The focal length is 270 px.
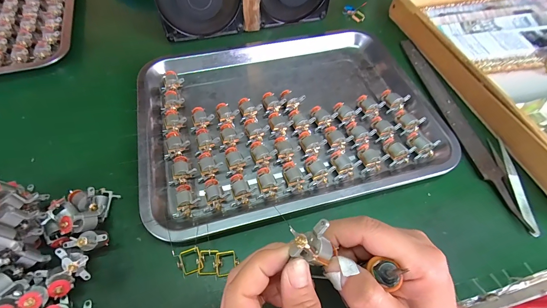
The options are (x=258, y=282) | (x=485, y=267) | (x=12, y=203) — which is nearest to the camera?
(x=258, y=282)

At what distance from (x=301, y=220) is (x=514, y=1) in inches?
21.37

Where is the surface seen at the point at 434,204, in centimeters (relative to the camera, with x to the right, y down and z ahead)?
(17.2, 5.4, 28.7)

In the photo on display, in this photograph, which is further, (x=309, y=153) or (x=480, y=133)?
(x=480, y=133)

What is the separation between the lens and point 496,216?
280 millimetres

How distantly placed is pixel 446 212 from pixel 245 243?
0.699 feet

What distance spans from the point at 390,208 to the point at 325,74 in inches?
8.12

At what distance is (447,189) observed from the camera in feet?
0.96

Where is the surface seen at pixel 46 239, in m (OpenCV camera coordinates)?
(-0.208, 0.078, 0.246)

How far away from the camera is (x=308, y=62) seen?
403 millimetres

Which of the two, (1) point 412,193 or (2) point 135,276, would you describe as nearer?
(2) point 135,276

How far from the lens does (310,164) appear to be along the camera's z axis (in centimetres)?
29.6

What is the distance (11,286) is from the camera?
20.5 centimetres

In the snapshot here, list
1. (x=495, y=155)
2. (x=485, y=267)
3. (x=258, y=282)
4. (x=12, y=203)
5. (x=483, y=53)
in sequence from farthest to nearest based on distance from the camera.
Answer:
(x=483, y=53) > (x=495, y=155) > (x=485, y=267) > (x=12, y=203) > (x=258, y=282)

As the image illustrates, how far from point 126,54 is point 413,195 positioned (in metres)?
0.46

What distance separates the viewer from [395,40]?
441 millimetres

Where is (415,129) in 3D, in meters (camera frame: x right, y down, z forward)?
(0.172, -0.029, 0.325)

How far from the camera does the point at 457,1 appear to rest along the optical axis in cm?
47.2

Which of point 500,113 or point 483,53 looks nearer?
point 500,113

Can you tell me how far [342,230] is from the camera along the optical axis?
0.538ft

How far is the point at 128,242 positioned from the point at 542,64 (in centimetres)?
58.0

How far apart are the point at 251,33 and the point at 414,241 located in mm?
402

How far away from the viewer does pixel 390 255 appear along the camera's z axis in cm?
15.2
